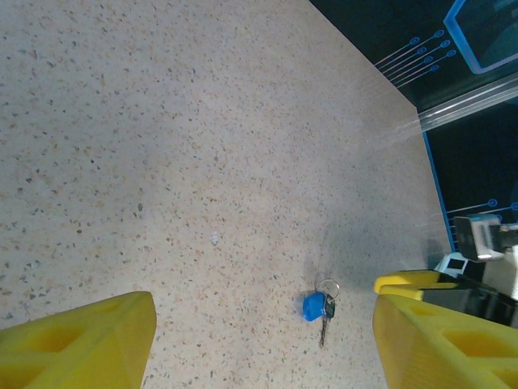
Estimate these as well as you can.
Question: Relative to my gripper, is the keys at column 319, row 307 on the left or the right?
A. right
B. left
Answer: A. right

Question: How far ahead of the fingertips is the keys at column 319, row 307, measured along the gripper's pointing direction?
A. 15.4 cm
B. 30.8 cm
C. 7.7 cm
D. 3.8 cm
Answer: A. 15.4 cm

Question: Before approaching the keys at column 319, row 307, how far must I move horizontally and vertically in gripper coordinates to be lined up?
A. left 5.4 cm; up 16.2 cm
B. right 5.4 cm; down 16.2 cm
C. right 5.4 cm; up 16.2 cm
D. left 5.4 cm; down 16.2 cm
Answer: B. right 5.4 cm; down 16.2 cm

